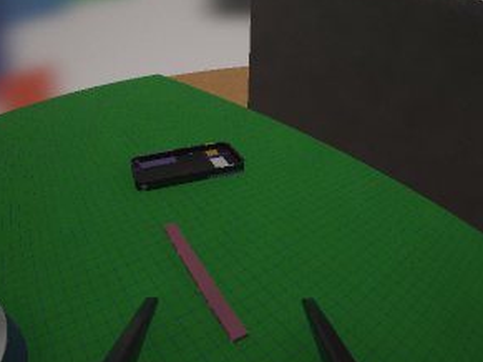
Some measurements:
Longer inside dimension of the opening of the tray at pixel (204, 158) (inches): 4 inches
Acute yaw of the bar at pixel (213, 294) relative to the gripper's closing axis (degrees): 61 deg
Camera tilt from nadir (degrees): 59 deg
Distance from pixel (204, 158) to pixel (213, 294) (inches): 8 inches
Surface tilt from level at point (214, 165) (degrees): 6 deg
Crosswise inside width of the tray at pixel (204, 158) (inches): 2 inches
